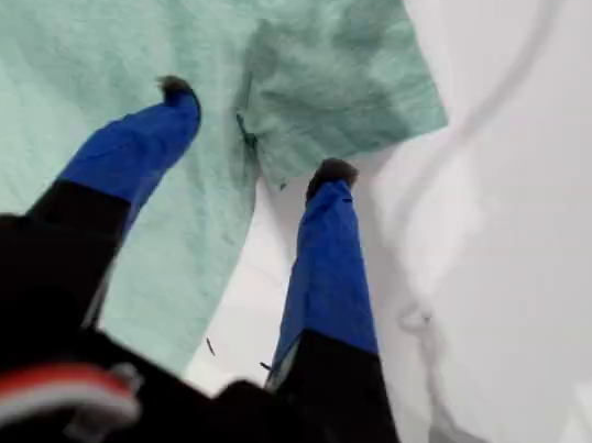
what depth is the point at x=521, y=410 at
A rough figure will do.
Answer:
about 26 cm
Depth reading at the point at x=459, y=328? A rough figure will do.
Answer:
about 26 cm
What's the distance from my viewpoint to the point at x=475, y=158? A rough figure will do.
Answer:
about 23 cm
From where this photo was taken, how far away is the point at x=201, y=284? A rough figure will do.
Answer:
about 30 cm
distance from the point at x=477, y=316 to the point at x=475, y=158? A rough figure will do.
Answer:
about 8 cm
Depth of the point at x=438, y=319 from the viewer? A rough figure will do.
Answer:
about 26 cm
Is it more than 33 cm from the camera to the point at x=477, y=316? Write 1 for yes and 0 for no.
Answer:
0
